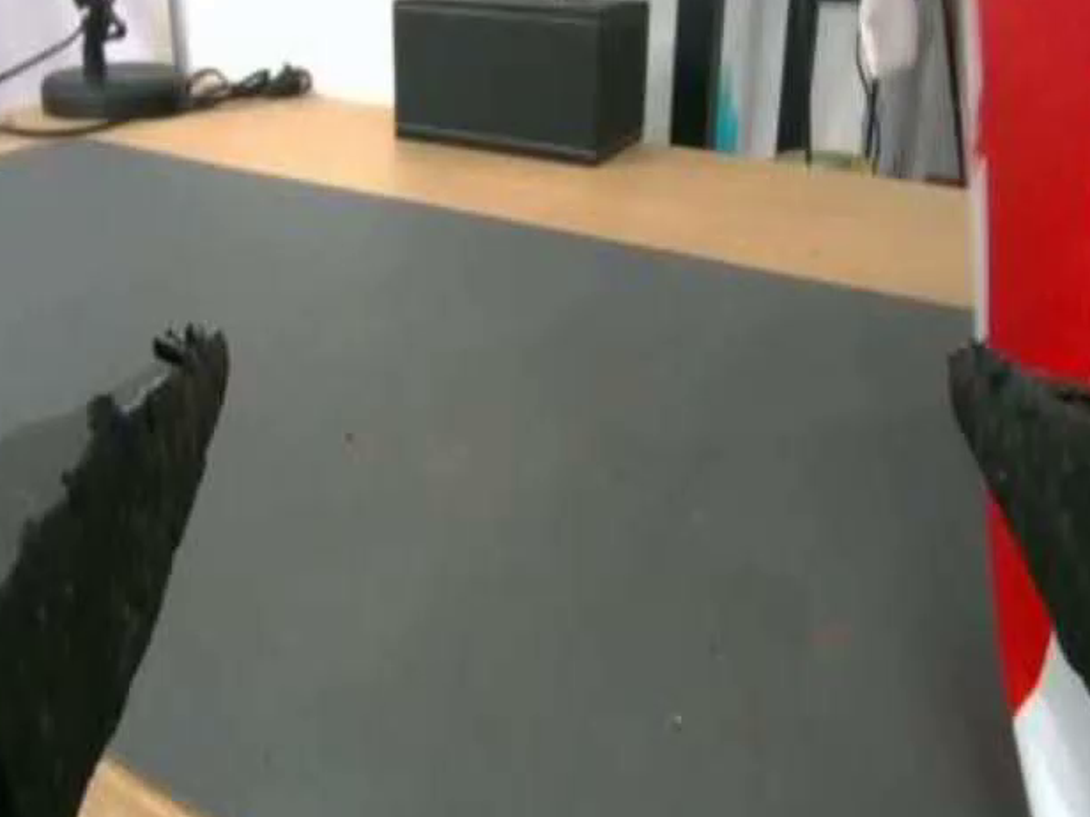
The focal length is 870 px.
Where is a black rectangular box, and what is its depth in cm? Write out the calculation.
Location: (496, 68)
Opposite edges: (395, 68), (644, 82)
Size in the image = sqrt((644 - 395)**2 + (82 - 68)**2) = 249 px
Physical size ~ 22.6 cm
Depth = focal length * physical size / size in the image = 870 * 22.6 / 249 = 79.0 cm
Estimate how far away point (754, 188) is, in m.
0.688
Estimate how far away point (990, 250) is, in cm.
18.1
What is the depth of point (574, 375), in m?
0.408
